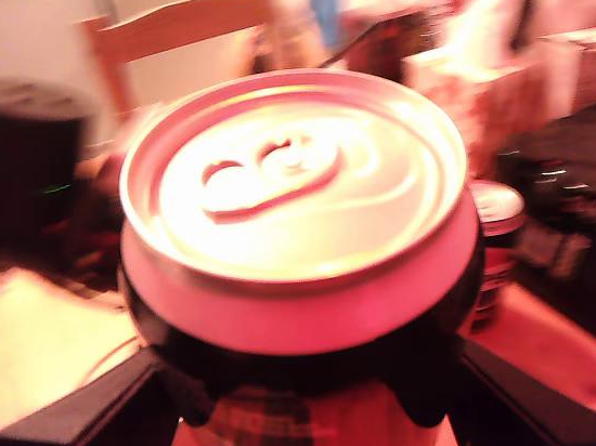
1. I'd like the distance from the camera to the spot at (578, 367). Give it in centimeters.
Roughly 37.2cm from the viewpoint.
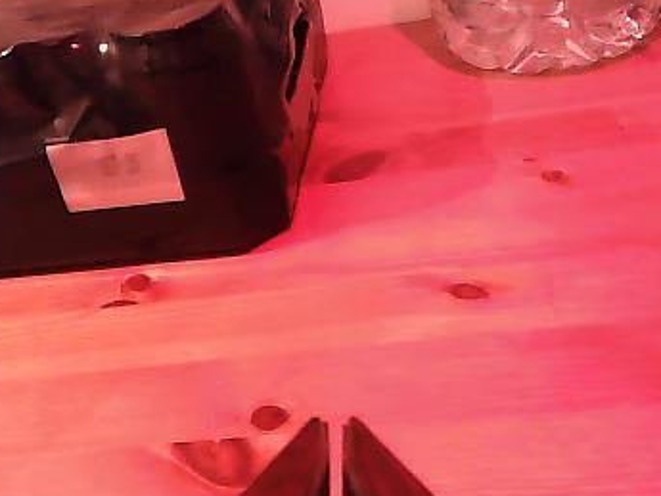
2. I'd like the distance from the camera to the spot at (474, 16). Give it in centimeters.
Roughly 54.3cm from the viewpoint.
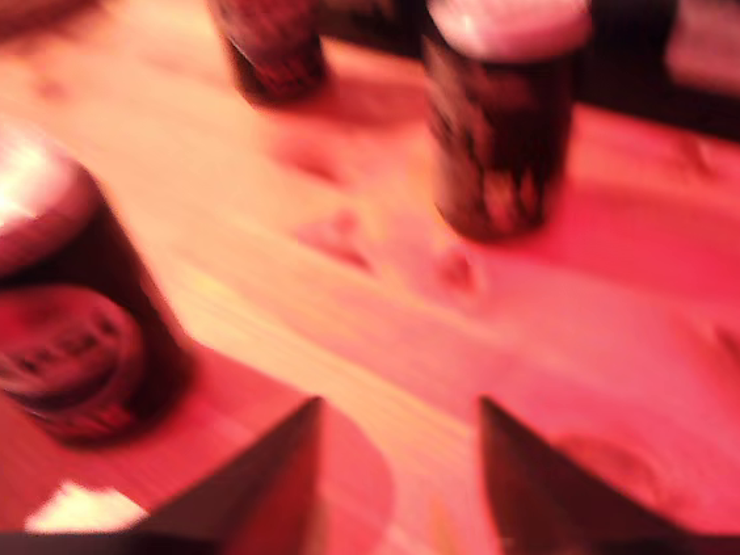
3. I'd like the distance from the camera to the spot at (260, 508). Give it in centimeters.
Roughly 8.7cm from the viewpoint.
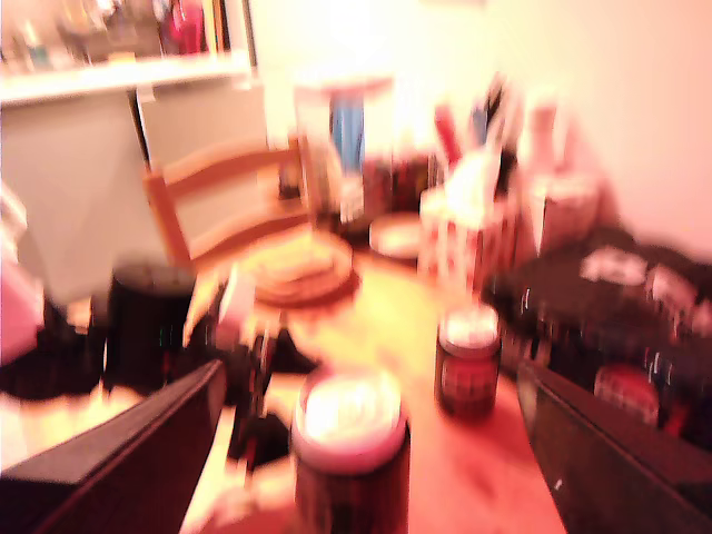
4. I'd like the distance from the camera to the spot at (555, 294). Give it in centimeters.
Roughly 53.6cm from the viewpoint.
